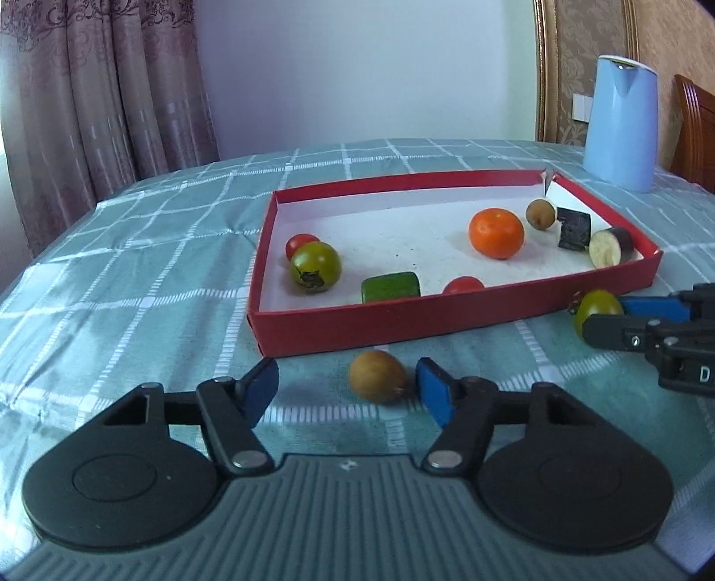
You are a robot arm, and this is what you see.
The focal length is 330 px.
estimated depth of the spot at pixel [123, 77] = 27in
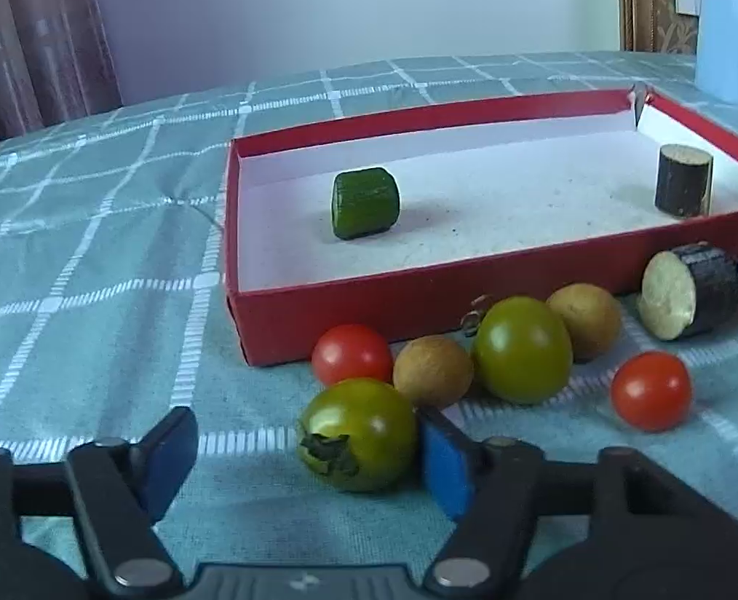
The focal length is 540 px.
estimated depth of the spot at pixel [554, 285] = 8in
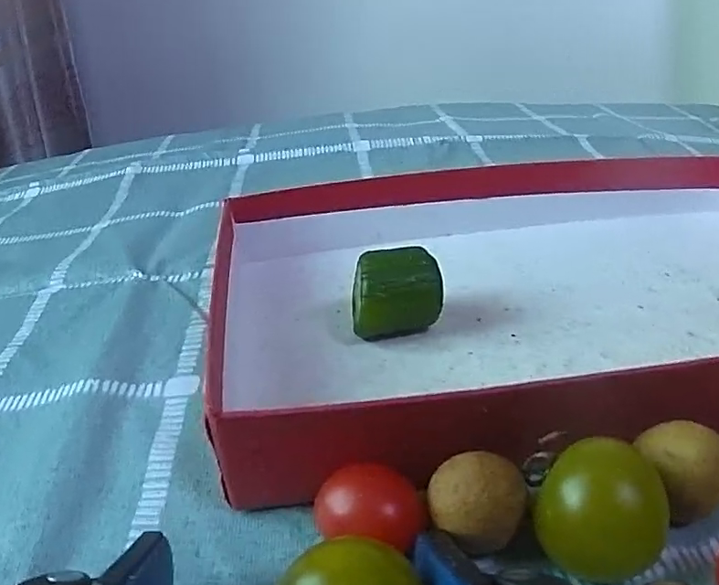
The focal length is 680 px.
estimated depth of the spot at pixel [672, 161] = 14in
